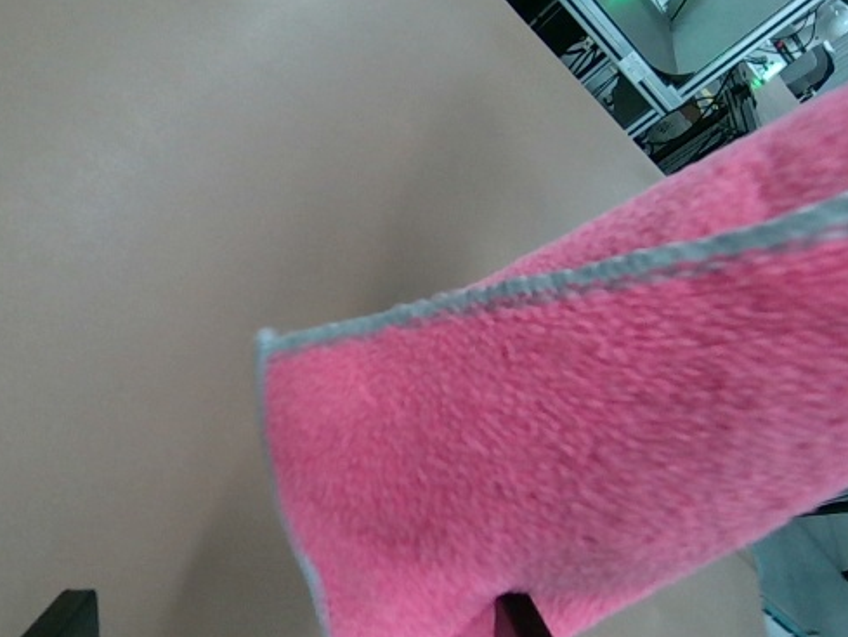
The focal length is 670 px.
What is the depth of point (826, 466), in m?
0.128
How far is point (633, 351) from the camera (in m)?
0.134
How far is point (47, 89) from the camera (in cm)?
48.5
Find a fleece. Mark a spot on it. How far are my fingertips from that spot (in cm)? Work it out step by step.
Where the fingertips would meet: at (299, 607), depth ≈ 16.4 cm
Fleece: at (566, 431), depth ≈ 14.0 cm
Forward = object depth − fingertip depth = 14.0 − 16.4 = -2.4 cm
Right of the fingertips ≈ 5.7 cm
Down from the fingertips ≈ -4.6 cm
Straight-line distance = √(forward² + right² + down²) = √((-2.4)² + 5.7² + (-4.6)²) = 7.7 cm
